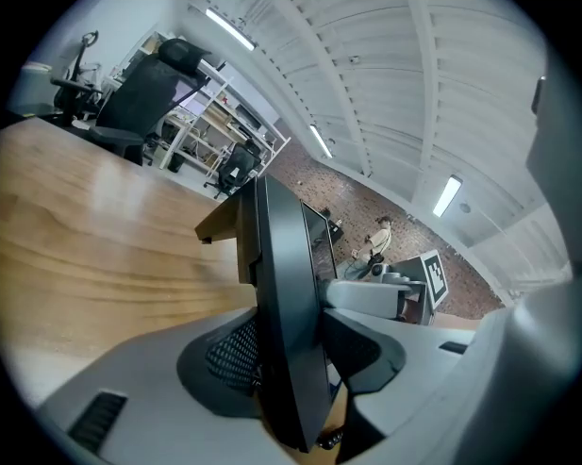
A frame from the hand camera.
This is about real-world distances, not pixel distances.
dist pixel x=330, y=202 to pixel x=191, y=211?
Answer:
around 4.16 meters
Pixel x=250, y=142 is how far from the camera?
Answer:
around 2.16 meters
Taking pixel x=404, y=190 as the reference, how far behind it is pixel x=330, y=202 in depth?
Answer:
around 1.08 meters
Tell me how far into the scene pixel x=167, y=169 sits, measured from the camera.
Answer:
around 1.74 meters
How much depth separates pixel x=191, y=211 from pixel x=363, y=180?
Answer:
around 3.43 meters
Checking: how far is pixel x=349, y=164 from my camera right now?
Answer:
around 4.07 meters
